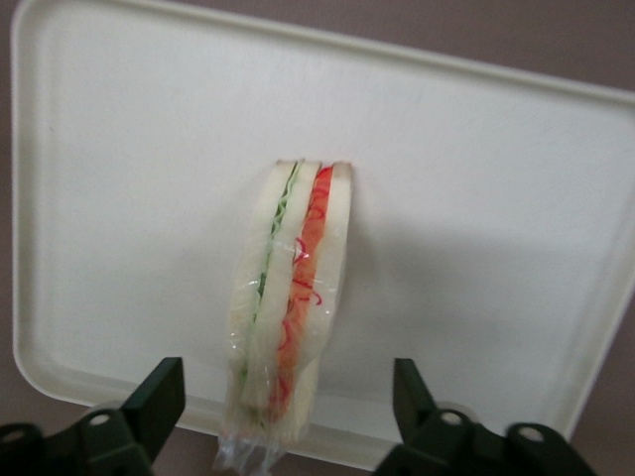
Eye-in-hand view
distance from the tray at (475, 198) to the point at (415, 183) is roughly 3.7 cm
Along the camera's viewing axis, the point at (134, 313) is 26.4 cm out.
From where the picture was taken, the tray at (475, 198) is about 22.6 cm away.
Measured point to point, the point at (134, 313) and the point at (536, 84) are 28.6 cm apart.
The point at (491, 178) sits 22.3 cm from the camera.
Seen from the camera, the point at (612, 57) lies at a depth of 20.3 cm.
